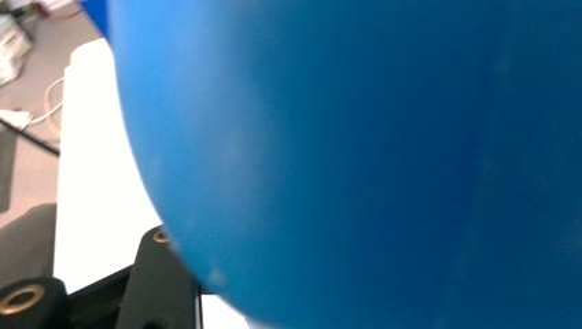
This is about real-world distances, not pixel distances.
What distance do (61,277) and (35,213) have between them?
0.198 meters

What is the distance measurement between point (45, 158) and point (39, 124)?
0.198m

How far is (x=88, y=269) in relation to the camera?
28.0 cm

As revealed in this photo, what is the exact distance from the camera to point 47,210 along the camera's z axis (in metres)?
0.419

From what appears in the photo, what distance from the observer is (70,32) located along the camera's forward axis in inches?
68.90

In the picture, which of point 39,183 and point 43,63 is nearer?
point 39,183

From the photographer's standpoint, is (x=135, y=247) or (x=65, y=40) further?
(x=65, y=40)

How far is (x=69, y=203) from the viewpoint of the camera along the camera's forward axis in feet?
1.060

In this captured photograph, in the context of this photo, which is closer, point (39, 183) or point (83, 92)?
point (83, 92)

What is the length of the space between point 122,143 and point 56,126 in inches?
50.73

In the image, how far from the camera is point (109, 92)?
0.420 m

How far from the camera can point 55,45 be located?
66.67 inches

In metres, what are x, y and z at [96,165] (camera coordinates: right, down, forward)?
(-0.228, 0.001, 0.349)

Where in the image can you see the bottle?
(357, 158)

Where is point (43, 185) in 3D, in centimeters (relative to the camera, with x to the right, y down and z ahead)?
(-100.0, 8.8, 119.7)

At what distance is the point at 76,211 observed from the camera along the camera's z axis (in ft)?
1.038

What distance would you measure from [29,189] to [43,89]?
0.596 metres

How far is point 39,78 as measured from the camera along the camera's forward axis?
154.6cm
